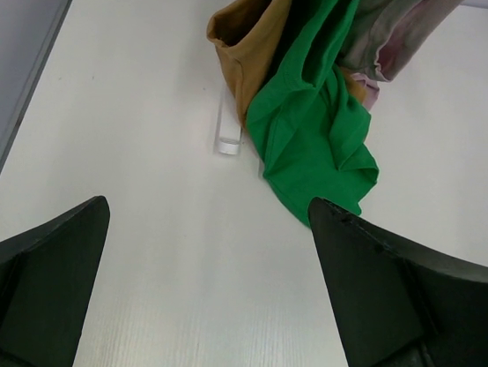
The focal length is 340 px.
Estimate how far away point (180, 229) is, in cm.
43.2
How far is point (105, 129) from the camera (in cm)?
48.3
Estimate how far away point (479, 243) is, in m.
0.452
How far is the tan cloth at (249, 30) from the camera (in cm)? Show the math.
Actual size ≈ 7.0 cm
Endpoints: (212, 16), (278, 41)
Size in pixels = √((278 - 212)² + (41 - 16)²) = 71 px
Distance = focal length × actual size / size in pixels = 340 × 7.0 / 71 = 33.5 cm
